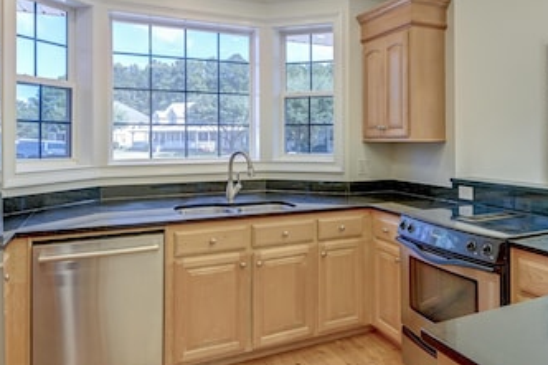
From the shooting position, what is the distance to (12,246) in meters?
2.42

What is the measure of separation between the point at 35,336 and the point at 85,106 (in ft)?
4.97

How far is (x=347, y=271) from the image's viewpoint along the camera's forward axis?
3.09 meters

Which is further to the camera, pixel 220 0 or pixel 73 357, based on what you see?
pixel 220 0

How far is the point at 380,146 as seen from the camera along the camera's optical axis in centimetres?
366

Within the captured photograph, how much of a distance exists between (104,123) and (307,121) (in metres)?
1.51

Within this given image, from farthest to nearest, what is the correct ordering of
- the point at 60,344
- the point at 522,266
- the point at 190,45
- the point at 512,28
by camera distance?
1. the point at 190,45
2. the point at 512,28
3. the point at 60,344
4. the point at 522,266

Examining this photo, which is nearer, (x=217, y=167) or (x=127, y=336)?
(x=127, y=336)

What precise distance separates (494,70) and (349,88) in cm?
111

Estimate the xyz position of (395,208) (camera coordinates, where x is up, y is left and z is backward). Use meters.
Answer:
(-0.16, -0.80, -2.88)

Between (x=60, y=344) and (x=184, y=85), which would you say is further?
(x=184, y=85)

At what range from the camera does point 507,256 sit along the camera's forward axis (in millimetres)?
1988

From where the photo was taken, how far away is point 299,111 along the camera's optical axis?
380cm

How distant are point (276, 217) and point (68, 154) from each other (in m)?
1.54

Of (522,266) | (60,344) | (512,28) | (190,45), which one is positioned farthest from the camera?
(190,45)

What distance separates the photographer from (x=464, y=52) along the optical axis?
297 cm

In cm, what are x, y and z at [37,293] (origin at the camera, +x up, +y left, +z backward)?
(-52, 112, -251)

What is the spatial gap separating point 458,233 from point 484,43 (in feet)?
5.27

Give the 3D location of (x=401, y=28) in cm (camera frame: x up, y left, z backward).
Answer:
(108, -90, -300)

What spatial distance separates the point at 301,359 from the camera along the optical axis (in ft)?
9.69

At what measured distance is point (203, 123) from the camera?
148 inches

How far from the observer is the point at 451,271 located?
2.28m

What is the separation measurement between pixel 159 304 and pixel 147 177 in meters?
1.13
